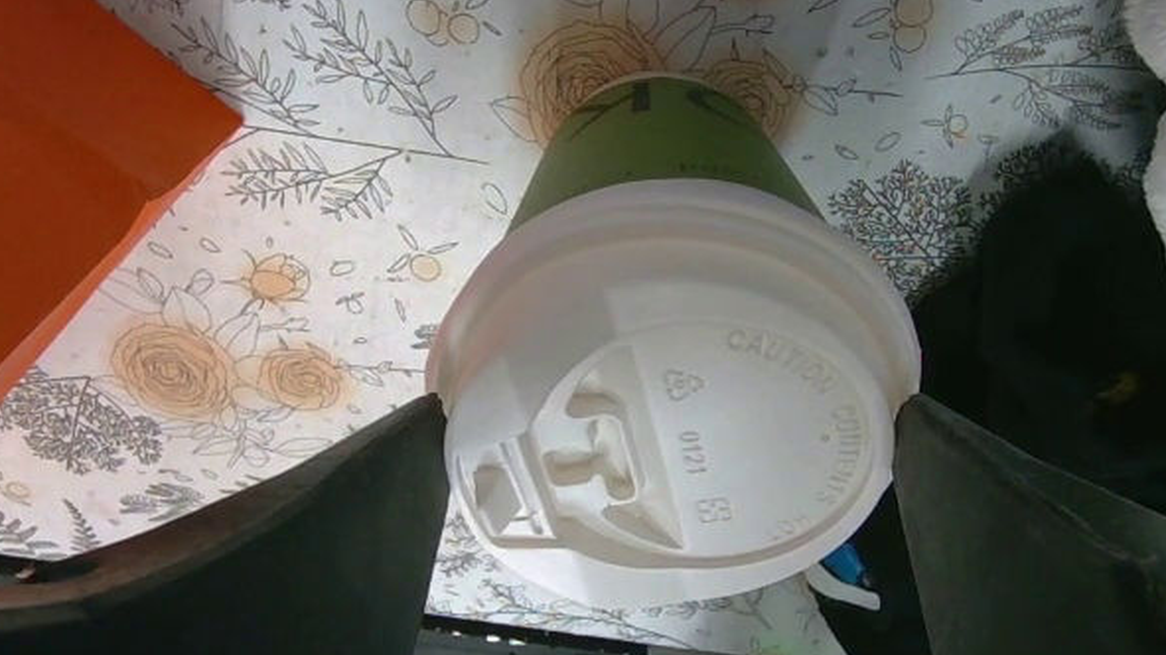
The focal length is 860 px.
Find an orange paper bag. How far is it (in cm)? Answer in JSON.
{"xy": [24, 131], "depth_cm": 17.3}
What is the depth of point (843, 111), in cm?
24.2
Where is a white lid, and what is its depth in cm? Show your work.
Pixel: (675, 367)
Endpoints: (446, 442), (913, 336)
Apparent size = √((913 - 446)² + (442 - 336)²) = 479 px
Actual size ≈ 7.9 cm
Depth = focal length × actual size / apparent size = 860 × 7.9 / 479 = 14.2 cm
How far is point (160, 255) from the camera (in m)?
0.260
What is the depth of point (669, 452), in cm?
14.0
